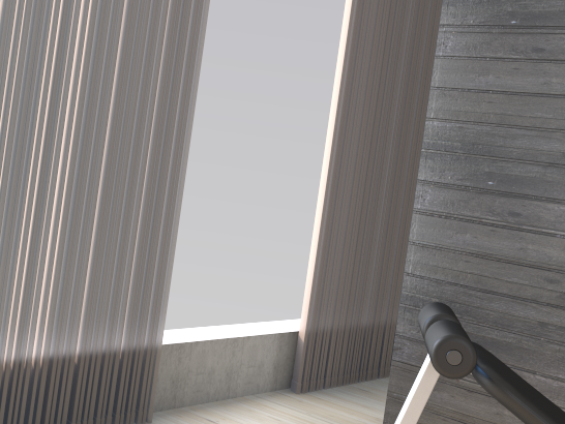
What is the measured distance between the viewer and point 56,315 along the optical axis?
2963 millimetres

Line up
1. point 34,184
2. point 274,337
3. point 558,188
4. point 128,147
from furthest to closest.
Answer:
point 274,337 → point 558,188 → point 128,147 → point 34,184

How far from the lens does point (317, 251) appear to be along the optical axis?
4107mm

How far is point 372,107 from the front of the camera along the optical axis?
169 inches

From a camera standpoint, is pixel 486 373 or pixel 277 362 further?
pixel 277 362

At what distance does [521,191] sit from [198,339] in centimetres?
136

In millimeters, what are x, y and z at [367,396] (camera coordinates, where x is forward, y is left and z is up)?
(4316, -384, -841)

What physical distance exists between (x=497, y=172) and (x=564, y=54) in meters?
0.50

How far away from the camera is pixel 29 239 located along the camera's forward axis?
2842mm

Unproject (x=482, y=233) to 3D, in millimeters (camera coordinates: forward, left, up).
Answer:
(3606, -758, -78)

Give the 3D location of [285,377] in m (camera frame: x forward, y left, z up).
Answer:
(4.18, -0.01, -0.74)

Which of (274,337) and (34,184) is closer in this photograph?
(34,184)

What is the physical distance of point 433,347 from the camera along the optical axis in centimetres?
172

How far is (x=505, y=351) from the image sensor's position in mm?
3541

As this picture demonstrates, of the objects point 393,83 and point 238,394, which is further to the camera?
point 393,83

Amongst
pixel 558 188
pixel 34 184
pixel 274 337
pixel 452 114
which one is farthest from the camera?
pixel 274 337

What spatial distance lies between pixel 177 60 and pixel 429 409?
66.2 inches

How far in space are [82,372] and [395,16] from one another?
2.29 metres

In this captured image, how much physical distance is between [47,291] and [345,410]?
1622 mm

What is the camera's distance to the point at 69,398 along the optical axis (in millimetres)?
3091

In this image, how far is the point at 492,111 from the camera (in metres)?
3.60

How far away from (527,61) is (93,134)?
5.45 feet

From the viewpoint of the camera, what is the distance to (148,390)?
11.0 feet
